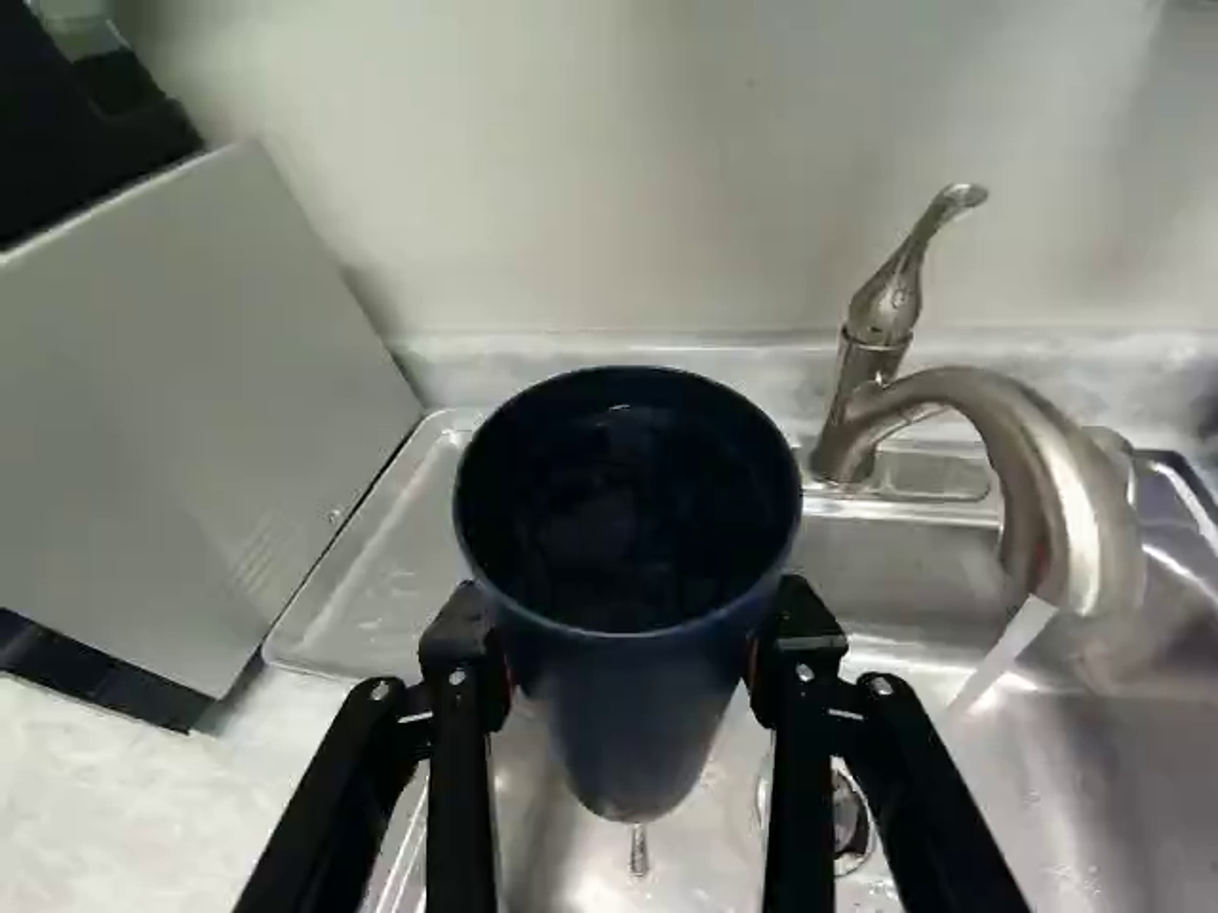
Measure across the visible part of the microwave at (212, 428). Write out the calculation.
True size: about 45.1 cm
Endpoints: (212, 151), (212, 723)
Size in pixels = 723 - 151 = 572 px
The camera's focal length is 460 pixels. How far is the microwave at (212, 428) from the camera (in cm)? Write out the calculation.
Depth = focal length * true size / size in pixels = 460 * 45.1 / 572 = 36.3 cm
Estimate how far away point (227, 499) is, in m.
0.349
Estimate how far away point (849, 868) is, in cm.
41.4
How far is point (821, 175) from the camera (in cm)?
36.0
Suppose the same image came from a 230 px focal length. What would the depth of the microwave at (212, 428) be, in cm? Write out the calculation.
Depth = focal length * true size / size in pixels = 230 * 45.1 / 572 = 18.1 cm
